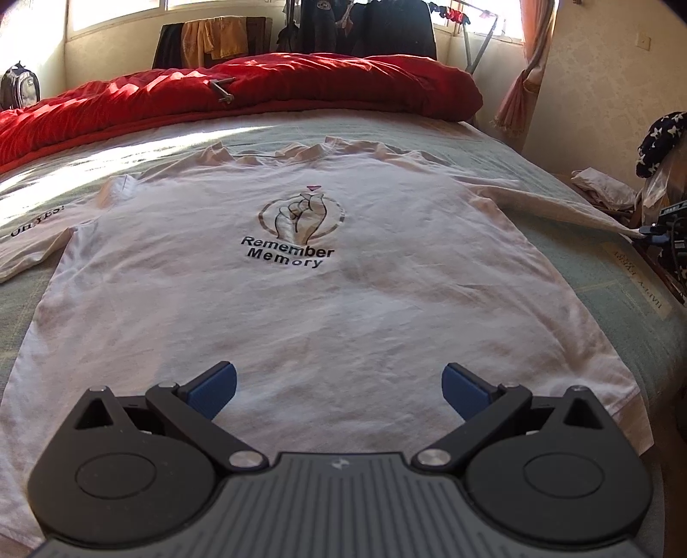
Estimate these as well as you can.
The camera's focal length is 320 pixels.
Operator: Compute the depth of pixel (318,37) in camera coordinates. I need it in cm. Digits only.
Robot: 113.9
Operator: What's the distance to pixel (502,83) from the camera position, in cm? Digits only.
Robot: 169.2
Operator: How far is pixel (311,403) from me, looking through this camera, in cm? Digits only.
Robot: 15.4
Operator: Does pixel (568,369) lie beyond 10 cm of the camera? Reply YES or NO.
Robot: YES
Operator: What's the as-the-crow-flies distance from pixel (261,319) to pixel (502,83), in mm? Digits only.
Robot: 2416
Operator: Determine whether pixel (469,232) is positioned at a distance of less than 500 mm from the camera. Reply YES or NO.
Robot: YES
